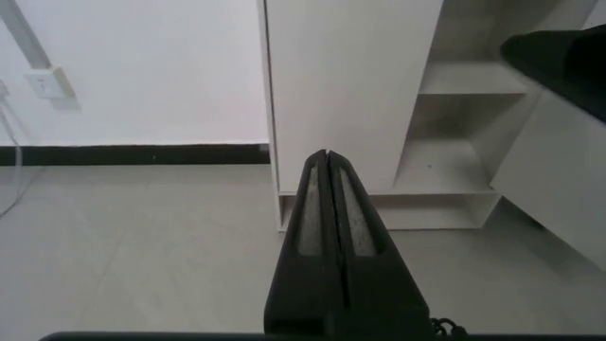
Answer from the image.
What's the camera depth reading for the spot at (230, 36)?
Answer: Estimated at 56.7 centimeters.
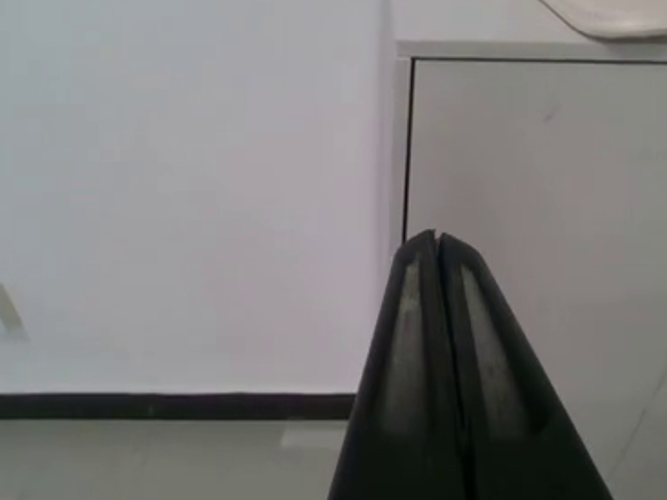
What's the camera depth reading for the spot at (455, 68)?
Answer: Estimated at 27.6 centimeters.
